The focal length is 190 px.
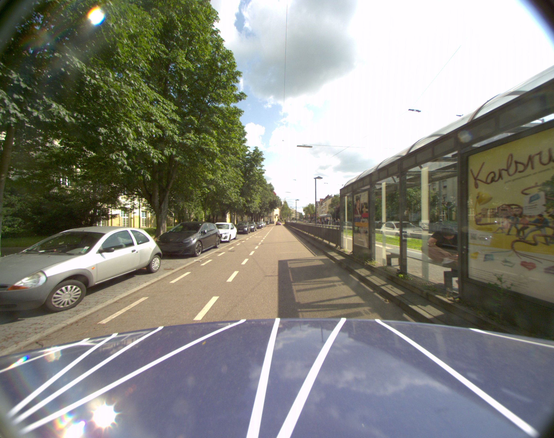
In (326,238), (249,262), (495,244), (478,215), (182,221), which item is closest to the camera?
(495,244)

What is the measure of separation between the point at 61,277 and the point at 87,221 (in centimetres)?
2283

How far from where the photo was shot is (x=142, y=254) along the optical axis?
17.6 feet

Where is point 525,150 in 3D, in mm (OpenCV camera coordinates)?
(2602, -743, 2050)

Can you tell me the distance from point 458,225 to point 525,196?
786 millimetres

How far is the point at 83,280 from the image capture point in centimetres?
371

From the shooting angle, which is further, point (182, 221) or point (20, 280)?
point (182, 221)

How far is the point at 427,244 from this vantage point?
3.53 meters

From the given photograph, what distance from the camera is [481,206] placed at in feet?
8.27

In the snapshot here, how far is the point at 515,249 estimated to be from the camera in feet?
7.02

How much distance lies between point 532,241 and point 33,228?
26992 mm

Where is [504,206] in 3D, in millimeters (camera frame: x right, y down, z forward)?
(2627, -173, 2255)

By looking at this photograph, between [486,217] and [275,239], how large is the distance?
14.7 metres

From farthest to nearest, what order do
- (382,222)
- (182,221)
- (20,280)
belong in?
(182,221), (382,222), (20,280)

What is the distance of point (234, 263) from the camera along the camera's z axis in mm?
7822

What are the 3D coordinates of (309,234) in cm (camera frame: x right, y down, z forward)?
(269, 112, 1656)

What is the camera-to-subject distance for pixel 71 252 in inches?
187

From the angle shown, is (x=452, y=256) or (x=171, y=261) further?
(x=171, y=261)

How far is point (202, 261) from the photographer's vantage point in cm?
846

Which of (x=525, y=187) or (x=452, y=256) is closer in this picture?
(x=525, y=187)

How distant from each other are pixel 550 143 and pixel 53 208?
27.6m

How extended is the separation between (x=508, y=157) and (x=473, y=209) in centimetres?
69

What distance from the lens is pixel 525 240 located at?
6.70 feet
